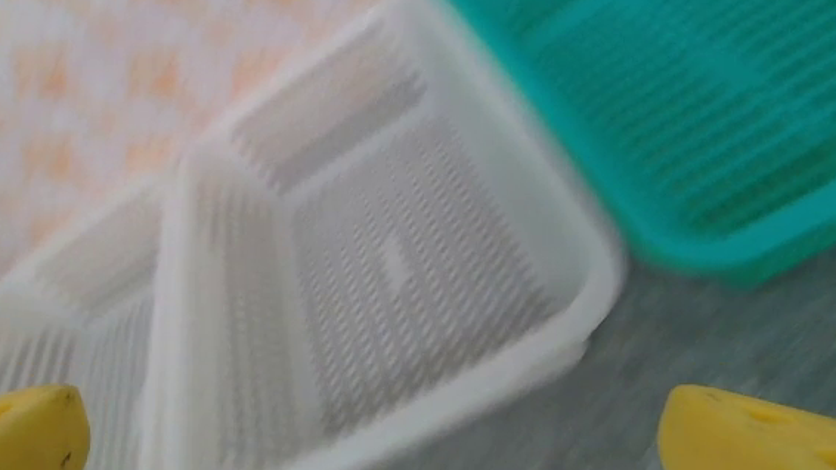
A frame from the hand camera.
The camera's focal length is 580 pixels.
Seen from the wrist camera, the white basket @ (396, 259) is offset from the fingertips by 19 millimeters to the right.
The forward distance from the fingertips along the approach axis to the white basket @ (396, 259) is 304 millimeters.
